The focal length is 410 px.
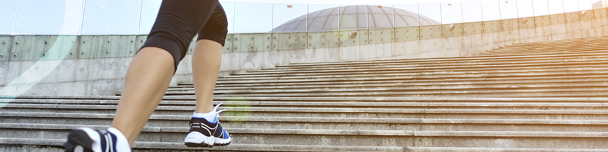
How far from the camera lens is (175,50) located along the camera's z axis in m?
1.19

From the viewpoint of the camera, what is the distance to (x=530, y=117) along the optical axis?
3.95 meters

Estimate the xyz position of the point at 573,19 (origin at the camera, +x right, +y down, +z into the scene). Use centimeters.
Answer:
(1327, -281, 1916)

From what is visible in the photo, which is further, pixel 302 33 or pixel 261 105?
pixel 302 33

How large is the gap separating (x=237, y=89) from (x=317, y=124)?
3745 mm

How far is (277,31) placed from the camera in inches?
528

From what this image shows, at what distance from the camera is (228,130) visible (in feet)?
11.1

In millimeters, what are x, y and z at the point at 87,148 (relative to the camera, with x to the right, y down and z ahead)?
(-487, 163, 958)

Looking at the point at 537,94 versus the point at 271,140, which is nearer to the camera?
the point at 271,140

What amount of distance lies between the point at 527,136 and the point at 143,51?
2.95 m

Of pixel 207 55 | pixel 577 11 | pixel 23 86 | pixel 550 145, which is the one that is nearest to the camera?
pixel 207 55

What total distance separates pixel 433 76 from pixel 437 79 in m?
0.24

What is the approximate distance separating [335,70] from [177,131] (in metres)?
6.23

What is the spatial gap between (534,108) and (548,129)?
2.83 feet

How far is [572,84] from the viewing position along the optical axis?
5865mm

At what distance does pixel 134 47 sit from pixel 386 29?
352 inches

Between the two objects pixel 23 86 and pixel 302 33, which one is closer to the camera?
pixel 23 86

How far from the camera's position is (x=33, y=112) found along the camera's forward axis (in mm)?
4720

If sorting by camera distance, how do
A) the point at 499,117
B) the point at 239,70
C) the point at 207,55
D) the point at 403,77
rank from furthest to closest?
the point at 239,70, the point at 403,77, the point at 499,117, the point at 207,55

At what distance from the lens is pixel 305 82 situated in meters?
7.88

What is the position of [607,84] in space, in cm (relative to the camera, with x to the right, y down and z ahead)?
(439, 12, 561)

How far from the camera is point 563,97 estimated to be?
524 centimetres

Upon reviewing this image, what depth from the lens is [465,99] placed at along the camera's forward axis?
16.3 feet
